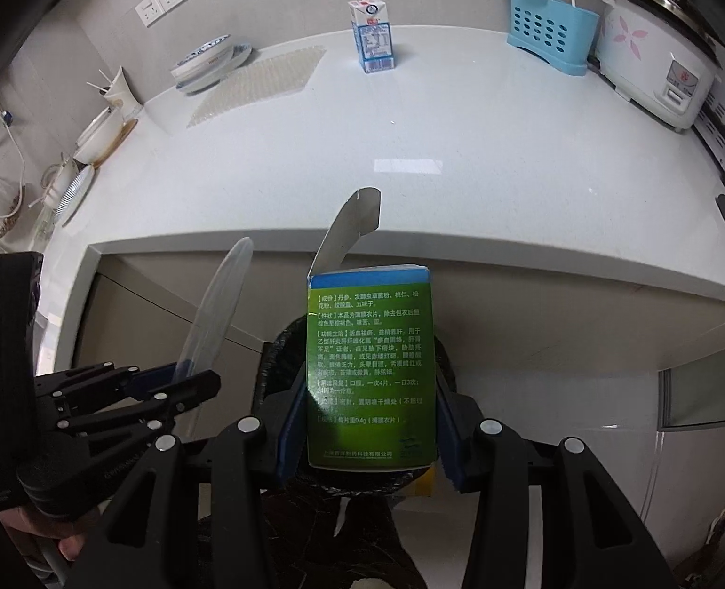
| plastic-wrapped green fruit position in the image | Not visible. |
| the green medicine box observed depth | 10cm. |
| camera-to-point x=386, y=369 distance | 10cm. |
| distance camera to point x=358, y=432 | 9cm. |
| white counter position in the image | x=413, y=133 |
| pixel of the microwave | Can't see any microwave. |
